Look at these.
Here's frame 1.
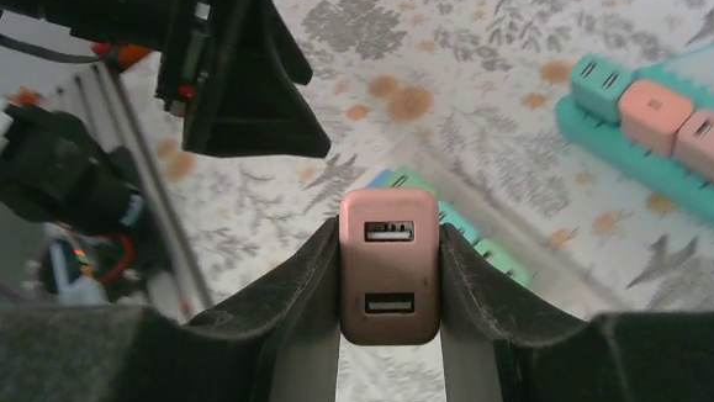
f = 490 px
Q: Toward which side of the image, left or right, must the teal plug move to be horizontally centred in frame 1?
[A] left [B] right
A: A
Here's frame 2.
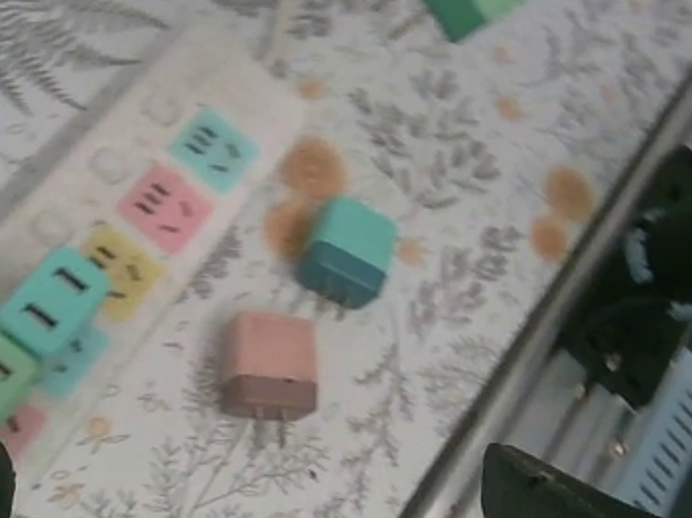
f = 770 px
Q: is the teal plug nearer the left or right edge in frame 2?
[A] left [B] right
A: A
